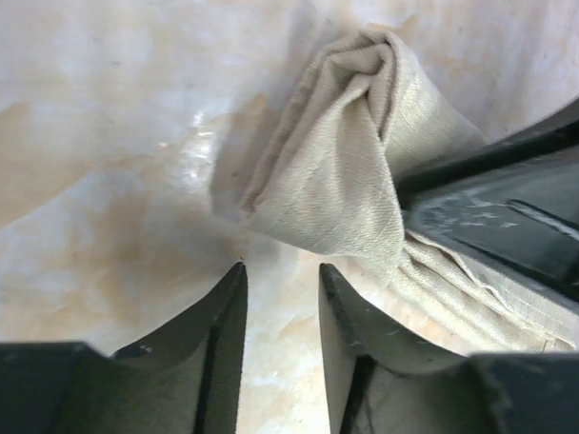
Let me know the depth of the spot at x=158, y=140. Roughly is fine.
12 cm

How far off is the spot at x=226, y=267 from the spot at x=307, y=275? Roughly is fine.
4 cm

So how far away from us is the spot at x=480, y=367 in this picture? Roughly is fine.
4 cm

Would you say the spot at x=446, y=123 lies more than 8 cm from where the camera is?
Yes

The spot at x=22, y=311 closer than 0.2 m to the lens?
Yes

